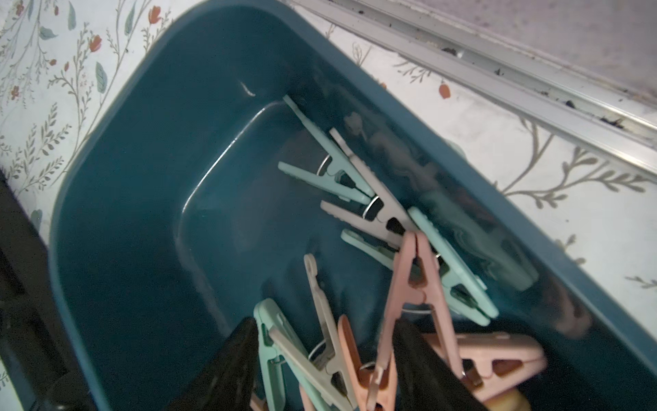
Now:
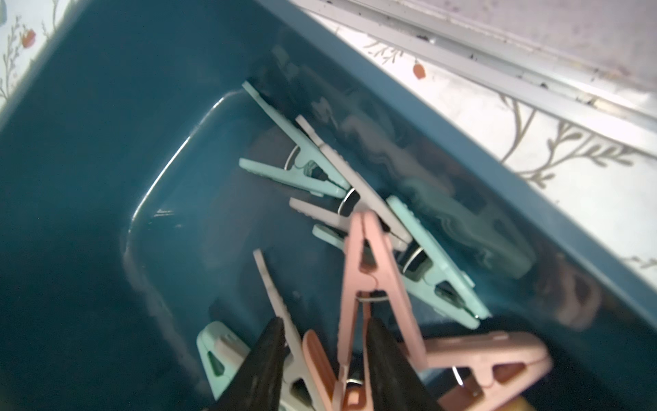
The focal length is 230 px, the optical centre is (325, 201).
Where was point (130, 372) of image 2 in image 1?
[184, 336]
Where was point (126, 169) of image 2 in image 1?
[181, 167]
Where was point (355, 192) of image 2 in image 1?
[379, 200]
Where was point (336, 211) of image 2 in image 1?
[361, 215]
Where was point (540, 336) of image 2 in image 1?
[538, 339]
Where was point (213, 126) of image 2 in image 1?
[254, 132]
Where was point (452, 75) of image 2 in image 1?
[476, 97]
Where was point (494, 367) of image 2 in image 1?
[494, 361]
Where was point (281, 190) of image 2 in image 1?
[312, 190]
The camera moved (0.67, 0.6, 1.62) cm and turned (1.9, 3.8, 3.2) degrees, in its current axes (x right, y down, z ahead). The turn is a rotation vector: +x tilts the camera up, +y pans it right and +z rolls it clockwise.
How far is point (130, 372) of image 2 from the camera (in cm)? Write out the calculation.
In image 1: (184, 336)
Lens distortion: small, but non-square pixels can throw off triangulation
Estimated depth ≈ 11.0 cm
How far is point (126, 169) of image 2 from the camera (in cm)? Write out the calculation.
In image 1: (181, 167)
Lens distortion: small
Corrected for the turn = (181, 167) rotated by (-1.9, -3.8, -3.2) degrees = (158, 182)
Parallax in x = 158 - 126 = 32 px
Pixels from centre = 158 - 325 = -167 px
Depth = (focal length · move right - pixels from centre · move ahead) / parallax = (230 · 0.67 - (-167) · 1.62) / 32 = (154.1 - (-270.54)) / 32 = 424.64 / 32 = 13.3 cm
